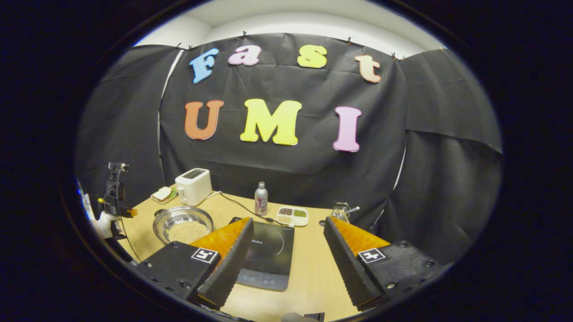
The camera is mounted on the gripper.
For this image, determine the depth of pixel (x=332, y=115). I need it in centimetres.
81
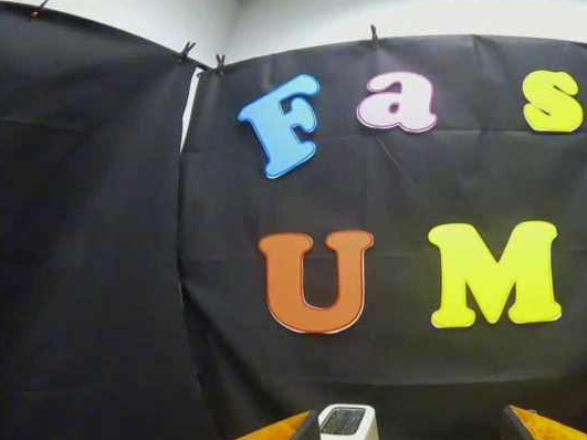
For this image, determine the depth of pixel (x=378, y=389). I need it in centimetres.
79
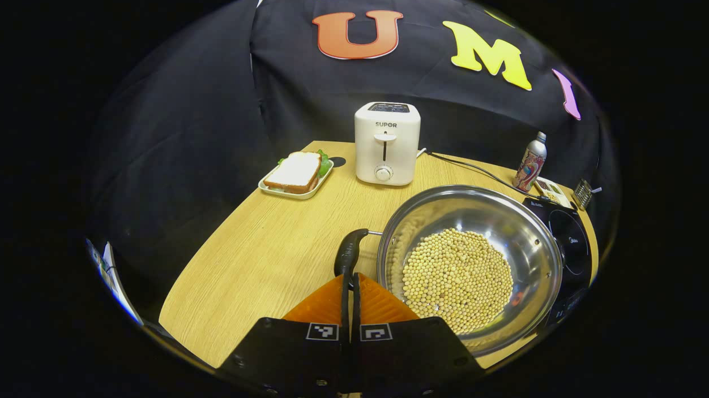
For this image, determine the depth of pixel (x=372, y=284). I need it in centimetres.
12
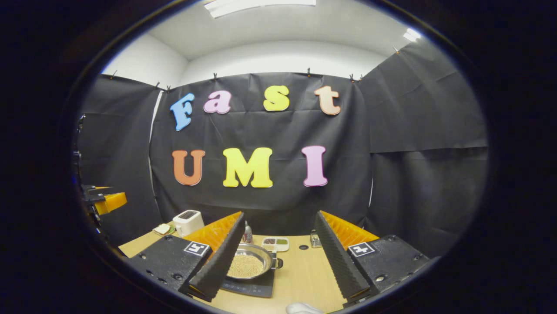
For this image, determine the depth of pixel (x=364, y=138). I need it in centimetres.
94
